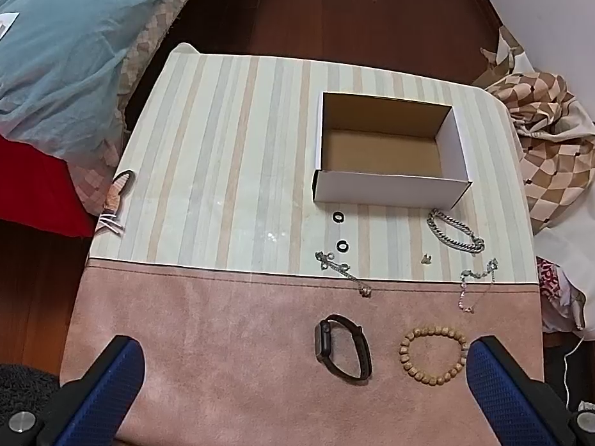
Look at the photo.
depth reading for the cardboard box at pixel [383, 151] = 514 mm.
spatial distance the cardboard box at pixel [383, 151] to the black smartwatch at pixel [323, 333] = 254 mm.
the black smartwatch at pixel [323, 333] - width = 56 mm.
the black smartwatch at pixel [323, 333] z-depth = 405 mm.
